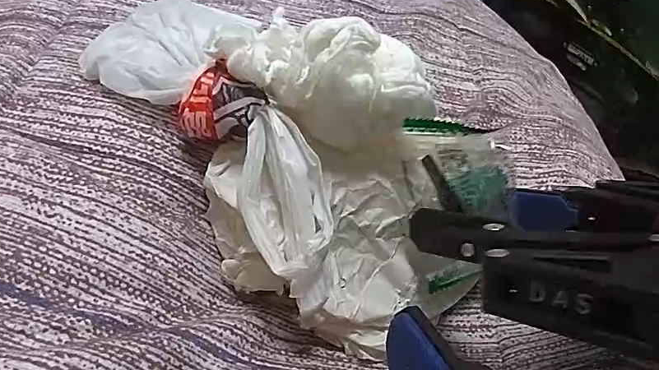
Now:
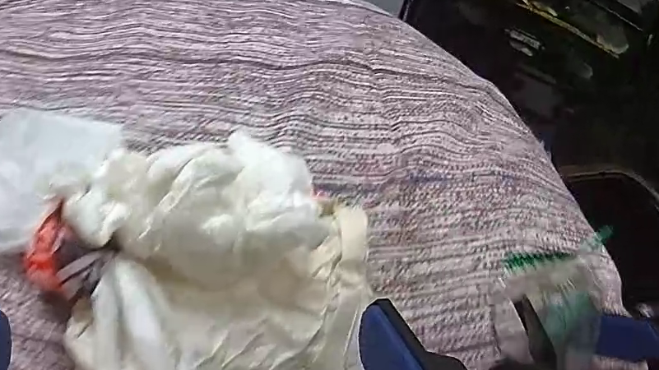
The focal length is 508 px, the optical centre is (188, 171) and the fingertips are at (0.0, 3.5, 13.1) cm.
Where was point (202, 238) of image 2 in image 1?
[349, 88]
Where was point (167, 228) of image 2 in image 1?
[322, 76]
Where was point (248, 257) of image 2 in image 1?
[374, 120]
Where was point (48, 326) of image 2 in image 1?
[187, 170]
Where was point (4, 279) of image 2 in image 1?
[150, 125]
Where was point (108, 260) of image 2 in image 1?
[262, 104]
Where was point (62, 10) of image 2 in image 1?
out of view
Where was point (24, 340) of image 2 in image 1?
[164, 177]
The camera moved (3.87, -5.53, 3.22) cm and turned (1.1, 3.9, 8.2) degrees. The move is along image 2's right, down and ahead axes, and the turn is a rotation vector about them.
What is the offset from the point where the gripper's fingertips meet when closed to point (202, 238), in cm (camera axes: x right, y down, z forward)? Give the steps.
In image 1: (349, 88)
Lens distortion: small
Corrected for the turn = (349, 88) rotated by (-1.1, -3.9, -8.2) degrees = (299, 80)
Disparity in y = 80 − 238 = -158 px
Pixels from centre = 80 − 171 = -91 px
Depth = (focal length × move down − pixels from centre × move ahead) ÷ disparity = (508 × (-5.53) − (-91) × 3.22) ÷ (-158) = (-2809.24 − (-293.02)) ÷ (-158) = -2516.22 ÷ (-158) = 15.9 cm
Right of the camera = (x − centre x) × depth ÷ focal length = (202 − 188) × 15.9 ÷ 508 = 0.4 cm
Down from the camera = (y − centre y) × depth ÷ focal length = (238 − 171) × 15.9 ÷ 508 = 2.1 cm
Offset = (right, down, depth) − fingertips = (0.4, 2.1, 15.9) − (0.0, 3.5, 13.1) = (0.4, -1.4, 2.8) cm
Between the fingers? no
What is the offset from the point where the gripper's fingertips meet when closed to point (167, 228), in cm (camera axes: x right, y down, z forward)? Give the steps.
In image 1: (322, 76)
Lens distortion: small
Corrected for the turn = (322, 76) rotated by (-1.1, -3.9, -8.2) degrees = (271, 72)
Disparity in y = 72 − 228 = -156 px
Pixels from centre = 72 − 171 = -99 px
Depth = (focal length × move down − pixels from centre × move ahead) ÷ disparity = (508 × (-5.53) − (-99) × 3.22) ÷ (-156) = (-2809.24 − (-318.78)) ÷ (-156) = -2490.46 ÷ (-156) = 16.0 cm
Right of the camera = (x − centre x) × depth ÷ focal length = (167 − 188) × 16.0 ÷ 508 = -0.7 cm
Down from the camera = (y − centre y) × depth ÷ focal length = (228 − 171) × 16.0 ÷ 508 = 1.8 cm
Offset = (right, down, depth) − fingertips = (-0.7, 1.8, 16.0) − (0.0, 3.5, 13.1) = (-0.7, -1.7, 2.9) cm
Between the fingers? no
